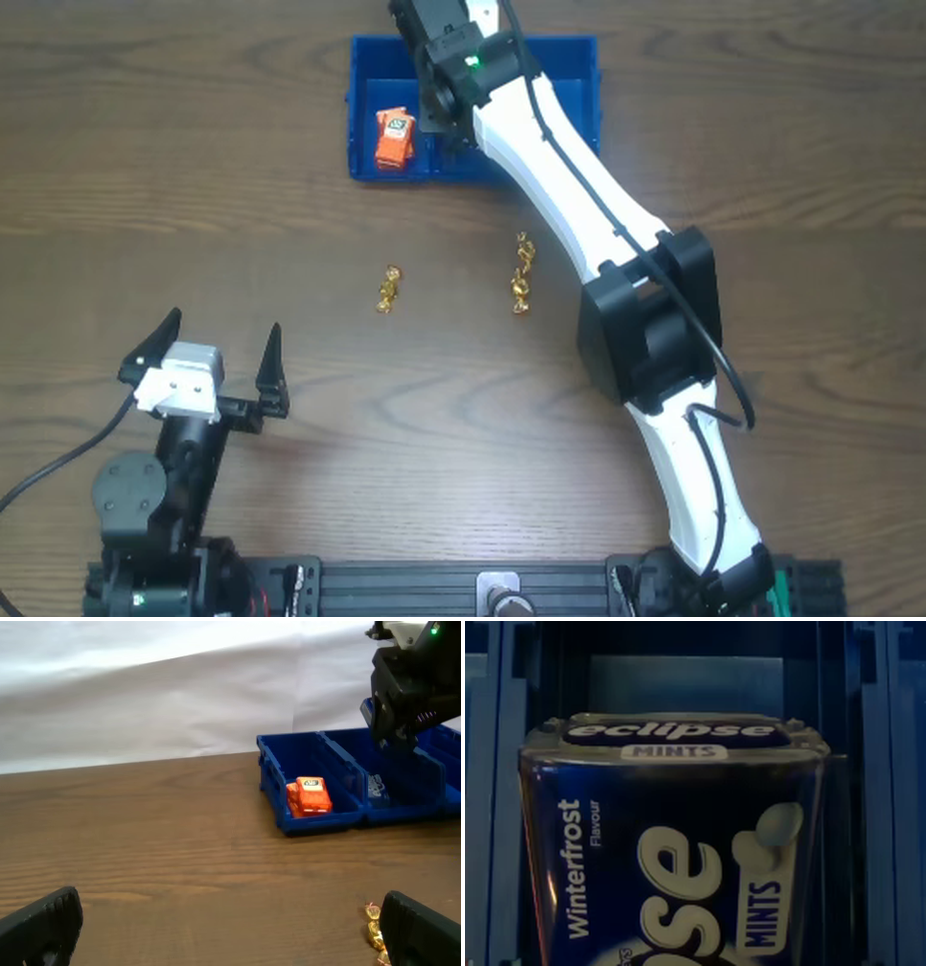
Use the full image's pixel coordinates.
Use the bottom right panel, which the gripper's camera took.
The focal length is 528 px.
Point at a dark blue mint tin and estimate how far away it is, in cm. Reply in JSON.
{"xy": [679, 898], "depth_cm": 6.8}
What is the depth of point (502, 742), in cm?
12.6
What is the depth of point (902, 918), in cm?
12.9
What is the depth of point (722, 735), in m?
0.072
